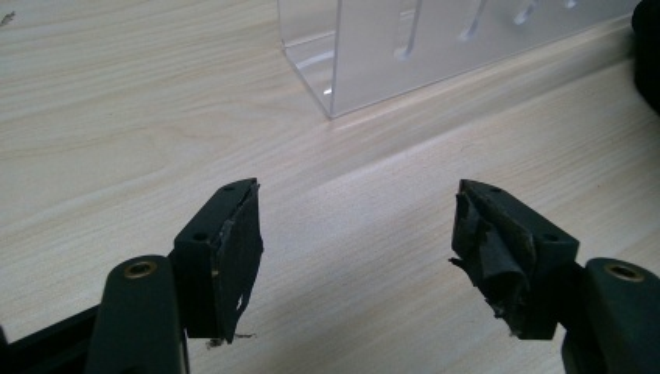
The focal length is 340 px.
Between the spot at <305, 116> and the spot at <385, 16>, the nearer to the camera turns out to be the spot at <385, 16>.
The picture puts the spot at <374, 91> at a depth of 17.8cm.
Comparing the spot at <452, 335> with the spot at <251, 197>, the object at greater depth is the spot at <452, 335>.
